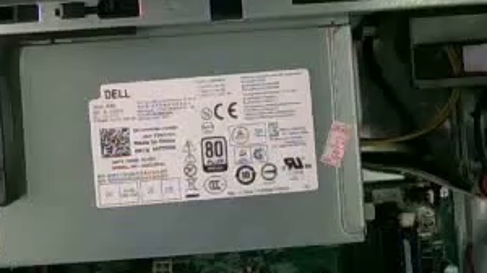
Compared to 160 mm, is the box wider?
(A) Yes
(B) No
(B) No
Estimate the actual length of the box.
(A) 114 mm
(B) 63 mm
(A) 114 mm
For this image, determine the depth of the box.
(A) 222 mm
(B) 468 mm
(C) 984 mm
(A) 222 mm
